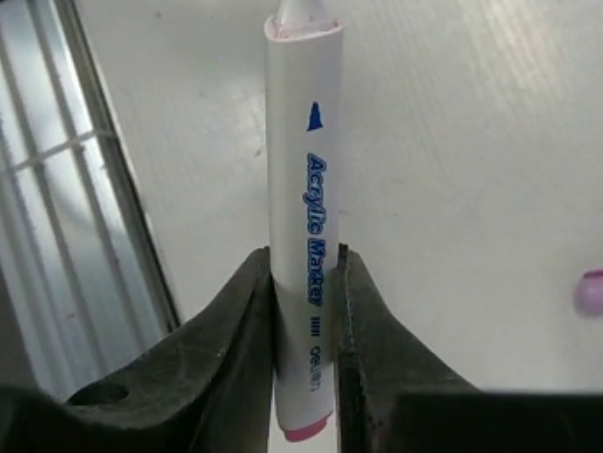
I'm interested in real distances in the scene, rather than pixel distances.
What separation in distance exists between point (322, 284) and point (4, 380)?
379 millimetres

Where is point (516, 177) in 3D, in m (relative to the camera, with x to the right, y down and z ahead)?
(0.114, -0.026, 0.358)

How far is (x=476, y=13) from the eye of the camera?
0.361 metres

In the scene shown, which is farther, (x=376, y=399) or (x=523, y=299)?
(x=523, y=299)

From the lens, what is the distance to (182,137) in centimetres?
40.7

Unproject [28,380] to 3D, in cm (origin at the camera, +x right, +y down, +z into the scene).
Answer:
(-16.9, 9.5, 43.8)

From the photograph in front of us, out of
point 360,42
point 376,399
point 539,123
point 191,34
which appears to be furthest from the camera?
point 191,34

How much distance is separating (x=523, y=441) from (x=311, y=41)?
79 mm

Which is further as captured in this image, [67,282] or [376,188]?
[67,282]

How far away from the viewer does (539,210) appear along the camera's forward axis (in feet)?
1.166

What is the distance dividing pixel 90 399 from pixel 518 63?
328 mm

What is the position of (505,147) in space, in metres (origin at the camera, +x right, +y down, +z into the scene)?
(0.109, -0.042, 0.359)

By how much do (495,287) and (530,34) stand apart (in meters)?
0.136

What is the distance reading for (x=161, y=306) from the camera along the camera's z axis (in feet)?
1.358

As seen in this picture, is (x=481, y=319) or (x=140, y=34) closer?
(x=481, y=319)

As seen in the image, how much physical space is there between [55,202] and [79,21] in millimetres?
113

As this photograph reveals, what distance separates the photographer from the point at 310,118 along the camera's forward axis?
0.109 metres

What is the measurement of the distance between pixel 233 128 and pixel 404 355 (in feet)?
1.055

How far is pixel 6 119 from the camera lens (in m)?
0.435

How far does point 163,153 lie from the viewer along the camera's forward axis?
0.411 metres

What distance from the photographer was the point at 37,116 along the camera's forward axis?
0.429m

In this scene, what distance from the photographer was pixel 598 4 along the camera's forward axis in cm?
34.4

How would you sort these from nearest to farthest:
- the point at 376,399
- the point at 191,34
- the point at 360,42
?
the point at 376,399, the point at 360,42, the point at 191,34
